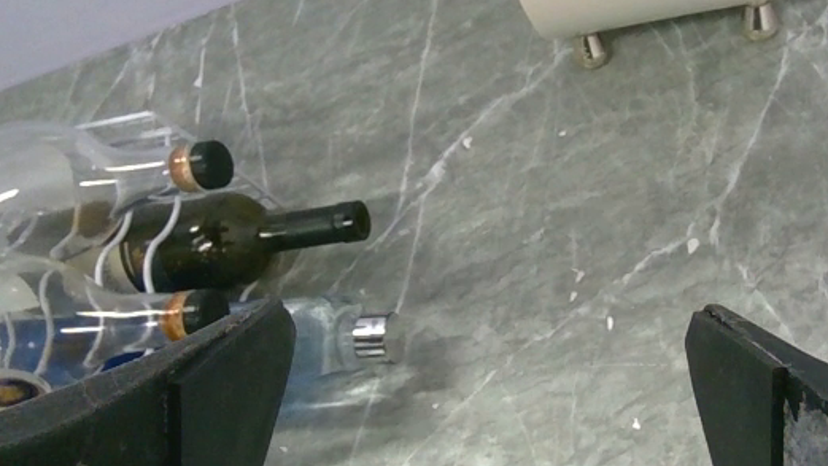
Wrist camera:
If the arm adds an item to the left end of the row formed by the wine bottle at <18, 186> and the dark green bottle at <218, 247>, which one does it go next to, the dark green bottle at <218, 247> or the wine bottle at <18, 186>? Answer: the wine bottle
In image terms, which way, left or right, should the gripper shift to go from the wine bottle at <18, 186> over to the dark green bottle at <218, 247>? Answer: right
